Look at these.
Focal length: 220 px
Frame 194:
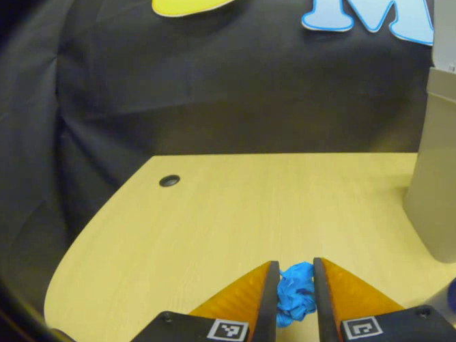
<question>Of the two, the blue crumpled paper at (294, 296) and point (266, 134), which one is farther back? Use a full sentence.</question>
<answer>Of the pair the blue crumpled paper at (294, 296) and point (266, 134), the one farther out is point (266, 134).</answer>
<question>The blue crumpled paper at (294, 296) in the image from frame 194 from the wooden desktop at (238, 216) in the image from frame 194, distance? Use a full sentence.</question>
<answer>The distance from the blue crumpled paper at (294, 296) in the image from frame 194 to the wooden desktop at (238, 216) in the image from frame 194 is 11.5 in.</answer>
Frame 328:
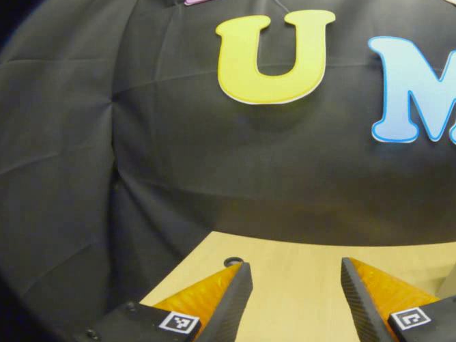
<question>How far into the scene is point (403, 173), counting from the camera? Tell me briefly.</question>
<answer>In camera coordinates, point (403, 173) has a depth of 16.5 in.</answer>
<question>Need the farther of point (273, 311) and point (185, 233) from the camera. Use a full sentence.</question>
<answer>Of point (273, 311) and point (185, 233), the one sitting further away is point (185, 233).</answer>
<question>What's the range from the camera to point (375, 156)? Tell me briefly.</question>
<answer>Point (375, 156) sits 17.6 in from the camera.</answer>
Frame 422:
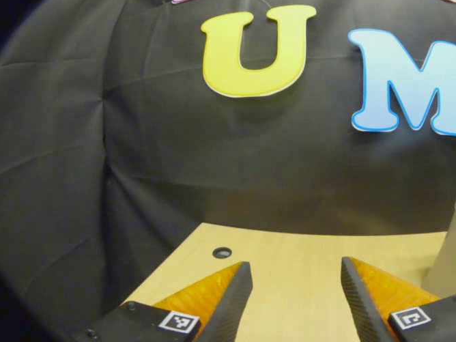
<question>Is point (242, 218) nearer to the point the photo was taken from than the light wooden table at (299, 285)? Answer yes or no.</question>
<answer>No</answer>
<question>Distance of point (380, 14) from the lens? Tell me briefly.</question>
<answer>The z-distance from the camera to point (380, 14) is 13.3 in.</answer>
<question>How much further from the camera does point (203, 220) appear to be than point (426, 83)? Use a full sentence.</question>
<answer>Behind point (426, 83), at a greater camera distance, sits point (203, 220), by 16.2 in.</answer>
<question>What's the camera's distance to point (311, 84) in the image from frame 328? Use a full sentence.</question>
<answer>Looking through the camera, point (311, 84) in the image from frame 328 is about 18.9 in away.</answer>
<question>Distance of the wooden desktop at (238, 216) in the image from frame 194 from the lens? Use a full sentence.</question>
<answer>The wooden desktop at (238, 216) in the image from frame 194 is at a depth of 15.7 in.</answer>
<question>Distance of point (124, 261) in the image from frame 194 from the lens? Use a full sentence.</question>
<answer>The camera sees point (124, 261) in the image from frame 194 at a depth of 13.0 in.</answer>
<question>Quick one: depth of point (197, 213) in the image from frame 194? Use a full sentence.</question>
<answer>The image puts point (197, 213) in the image from frame 194 at a depth of 16.6 in.</answer>
